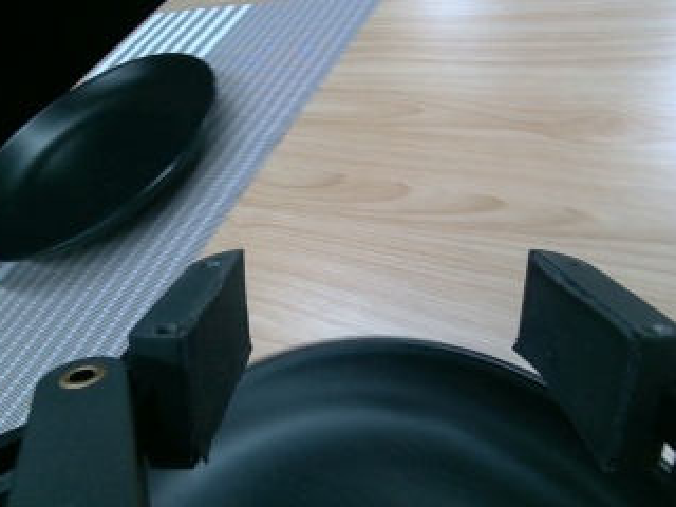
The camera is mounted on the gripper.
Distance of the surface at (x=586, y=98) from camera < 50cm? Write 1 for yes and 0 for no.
1
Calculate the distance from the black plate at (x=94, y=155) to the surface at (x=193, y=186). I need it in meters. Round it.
0.12
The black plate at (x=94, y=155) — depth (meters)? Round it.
0.36
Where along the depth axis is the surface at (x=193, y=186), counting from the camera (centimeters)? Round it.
31
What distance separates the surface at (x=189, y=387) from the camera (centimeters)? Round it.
7
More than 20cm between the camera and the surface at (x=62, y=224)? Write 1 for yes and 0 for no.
1
